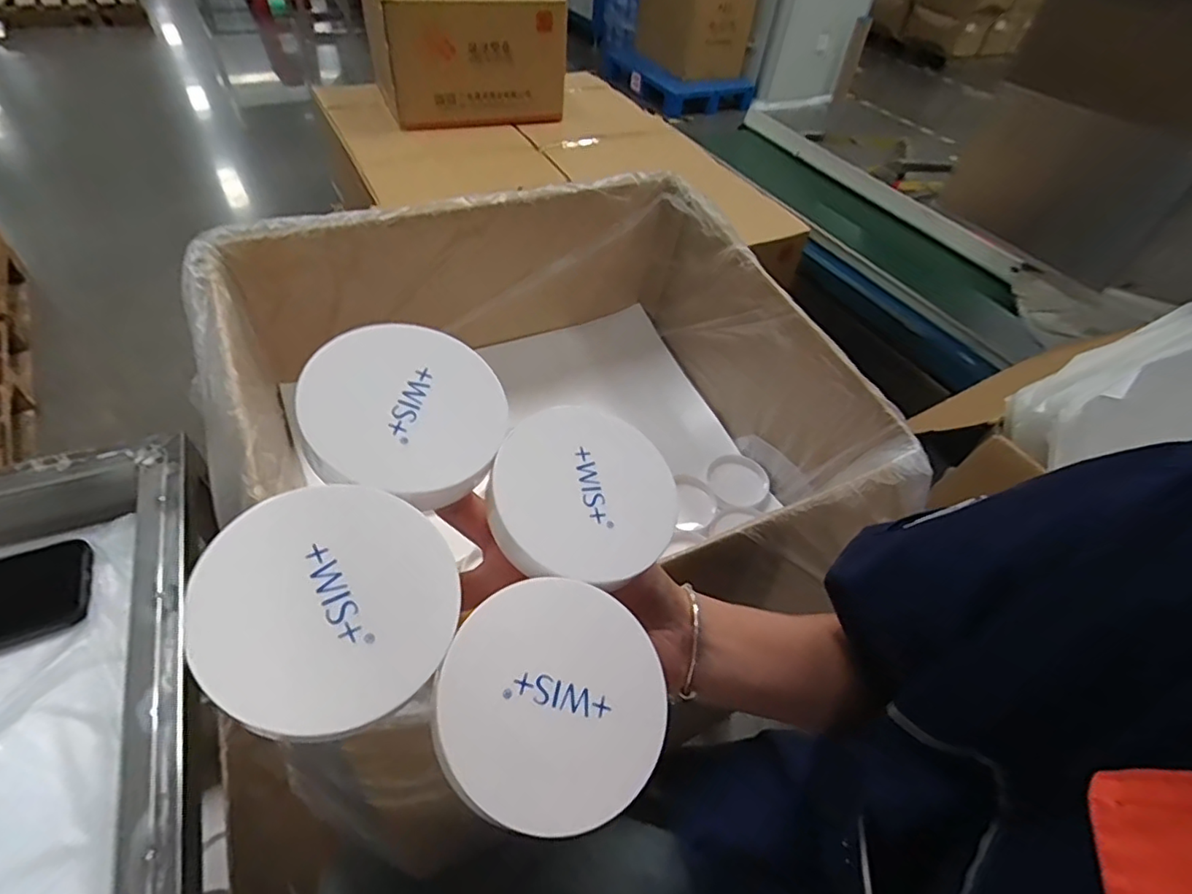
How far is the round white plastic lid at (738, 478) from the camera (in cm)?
73.1
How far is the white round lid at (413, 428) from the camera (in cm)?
23.0
